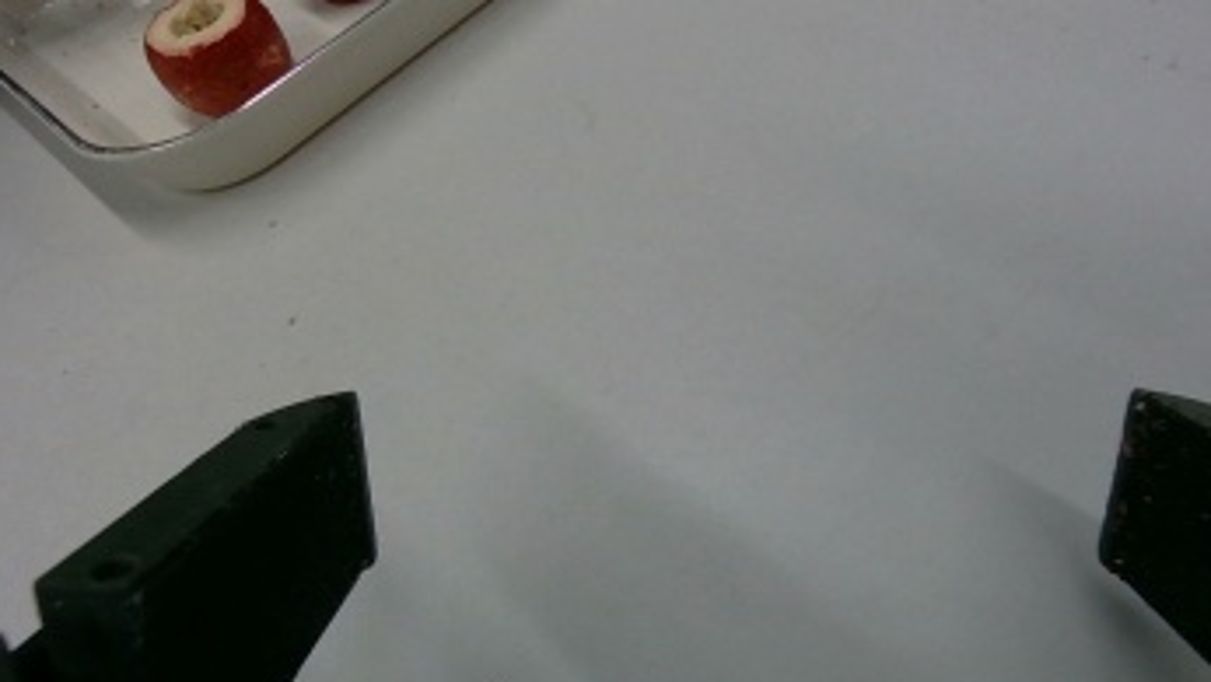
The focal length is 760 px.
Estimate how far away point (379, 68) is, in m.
0.181
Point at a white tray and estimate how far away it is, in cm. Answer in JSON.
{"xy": [50, 26], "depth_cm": 22.8}
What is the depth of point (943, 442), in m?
0.114
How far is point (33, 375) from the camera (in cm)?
15.3
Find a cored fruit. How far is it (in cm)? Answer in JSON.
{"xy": [218, 57], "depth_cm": 17.2}
